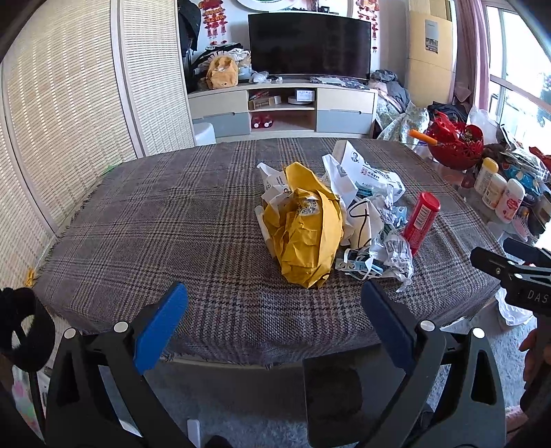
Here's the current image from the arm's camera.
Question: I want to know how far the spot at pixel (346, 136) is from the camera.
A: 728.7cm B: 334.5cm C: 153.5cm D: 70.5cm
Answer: C

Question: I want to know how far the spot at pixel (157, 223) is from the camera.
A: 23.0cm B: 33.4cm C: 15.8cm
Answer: B

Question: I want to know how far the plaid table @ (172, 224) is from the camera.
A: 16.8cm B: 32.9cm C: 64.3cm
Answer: B

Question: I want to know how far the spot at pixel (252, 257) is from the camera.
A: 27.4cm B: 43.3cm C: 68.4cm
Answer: A

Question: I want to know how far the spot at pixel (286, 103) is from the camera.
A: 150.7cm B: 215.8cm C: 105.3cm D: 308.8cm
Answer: A

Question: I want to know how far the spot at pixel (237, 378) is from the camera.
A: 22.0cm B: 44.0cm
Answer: B

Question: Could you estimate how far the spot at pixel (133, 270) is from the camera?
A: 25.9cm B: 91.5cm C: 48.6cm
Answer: A

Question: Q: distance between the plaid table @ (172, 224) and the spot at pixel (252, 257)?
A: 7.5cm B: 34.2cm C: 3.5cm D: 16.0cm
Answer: D

